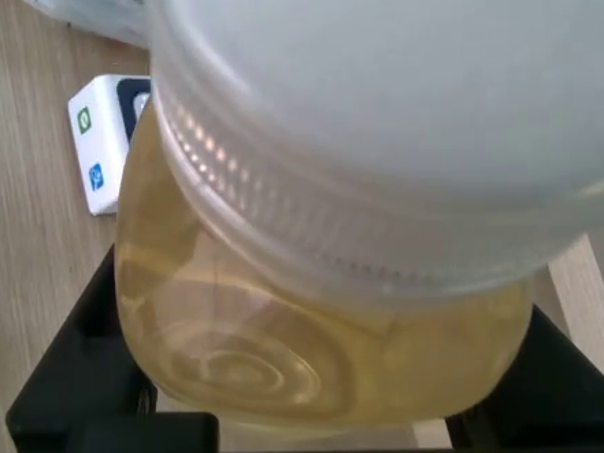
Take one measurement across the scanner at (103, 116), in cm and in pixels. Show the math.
Real size: about 8.9 cm
Opposite edges: (84, 188), (115, 74)
Size in pixels = sqrt((115 - 84)^2 + (188 - 74)^2) = 118 px
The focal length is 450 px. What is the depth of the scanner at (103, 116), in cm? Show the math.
Depth = focal length * real size / size in pixels = 450 * 8.9 / 118 = 33.9 cm
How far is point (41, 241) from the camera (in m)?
0.33
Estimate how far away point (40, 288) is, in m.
0.32
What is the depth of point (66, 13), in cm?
34.5
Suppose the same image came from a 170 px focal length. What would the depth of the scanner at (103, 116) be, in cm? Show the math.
Depth = focal length * real size / size in pixels = 170 * 8.9 / 118 = 12.8 cm
